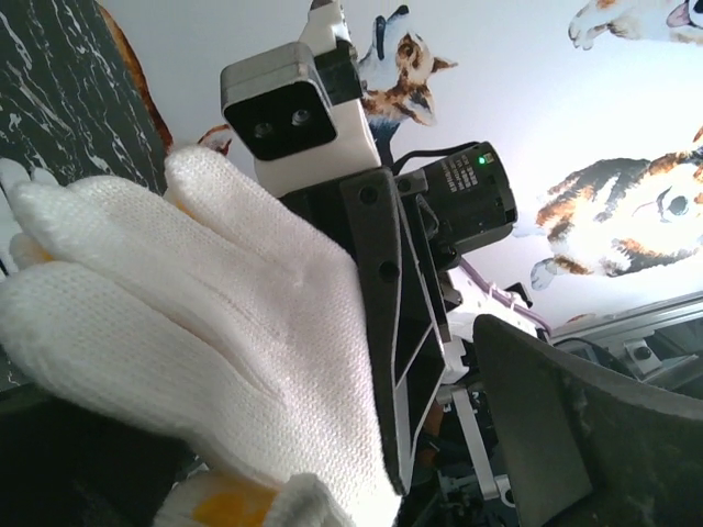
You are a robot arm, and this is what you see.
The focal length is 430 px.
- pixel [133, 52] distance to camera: 0.665 metres
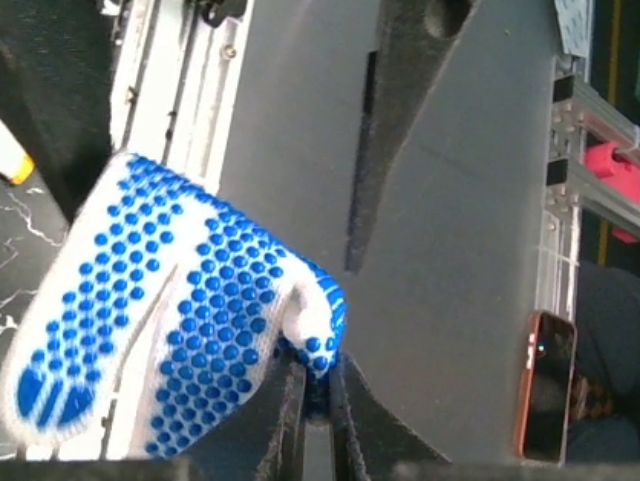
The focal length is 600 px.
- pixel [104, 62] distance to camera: 0.168 metres
